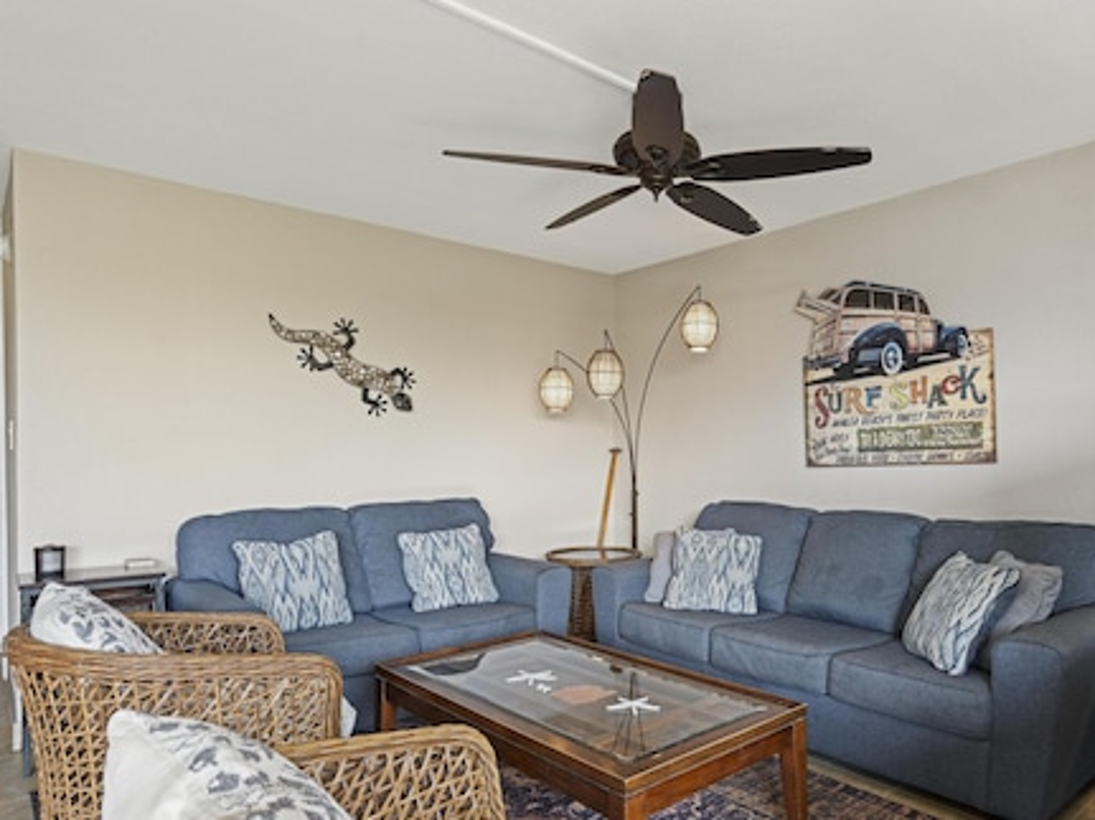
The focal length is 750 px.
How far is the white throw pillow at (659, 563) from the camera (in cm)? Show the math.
Opposite edges: (666, 530), (654, 604)
True size ≈ 38.9 cm
Size in the image = √((666 - 654)² + (604 - 530)²) = 75 px
Distance = focal length × true size / size in the image = 750 × 38.9 / 75 = 389.0 cm
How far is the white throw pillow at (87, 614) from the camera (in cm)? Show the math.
Opposite edges: (28, 627), (163, 651)
True size ≈ 33.3 cm
Size in the image = √((163 - 28)² + (651 - 627)²) = 137 px
Distance = focal length × true size / size in the image = 750 × 33.3 / 137 = 182.3 cm
